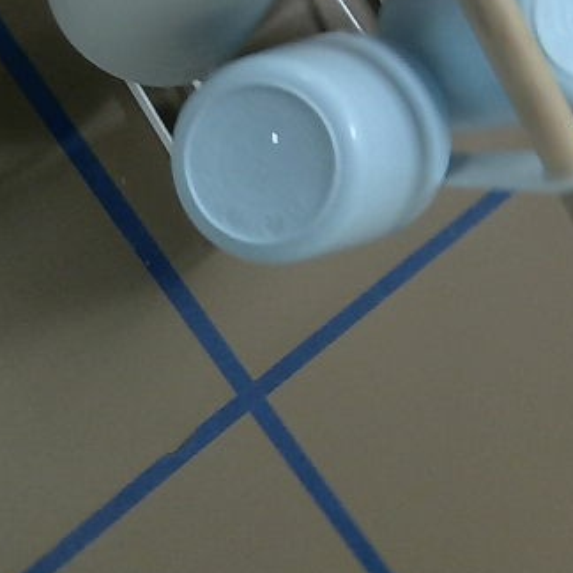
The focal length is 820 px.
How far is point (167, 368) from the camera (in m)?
0.368
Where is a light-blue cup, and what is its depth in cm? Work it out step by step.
Location: (312, 147)
Edges: (281, 48), (339, 251)
Apparent span = √((339 - 281)² + (251 - 48)²) = 211 px
Real span ≈ 5.7 cm
Distance = focal length · real span / apparent span = 820 · 5.7 / 211 = 22.2 cm
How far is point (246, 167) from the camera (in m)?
0.220
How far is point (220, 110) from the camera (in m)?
0.220
